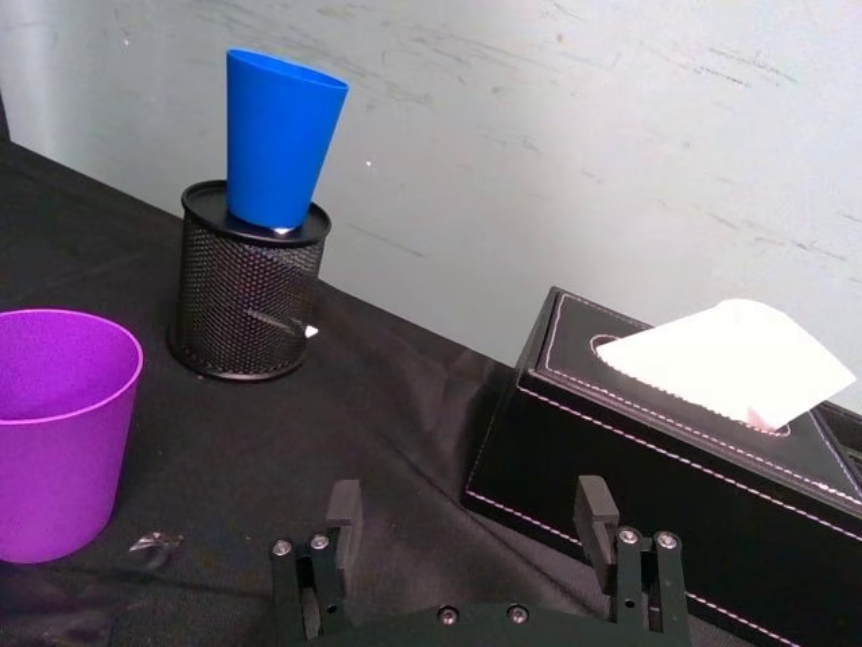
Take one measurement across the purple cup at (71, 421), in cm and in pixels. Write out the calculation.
Physical span: about 9.3 cm
Edges: (71, 312), (71, 551)
Apparent span = 551 - 312 = 239 px
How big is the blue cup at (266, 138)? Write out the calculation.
Physical span: about 9.6 cm
Edges: (241, 219), (290, 63)
Apparent span = sqrt((290 - 241)^2 + (219 - 63)^2) = 164 px
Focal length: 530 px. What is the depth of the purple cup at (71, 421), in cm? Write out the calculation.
Depth = focal length * physical span / apparent span = 530 * 9.3 / 239 = 20.6 cm
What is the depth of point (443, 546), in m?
0.265
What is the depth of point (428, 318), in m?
0.757
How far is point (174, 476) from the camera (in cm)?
25.3
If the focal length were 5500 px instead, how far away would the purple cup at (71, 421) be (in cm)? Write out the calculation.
Depth = focal length * physical span / apparent span = 5500 * 9.3 / 239 = 214.0 cm
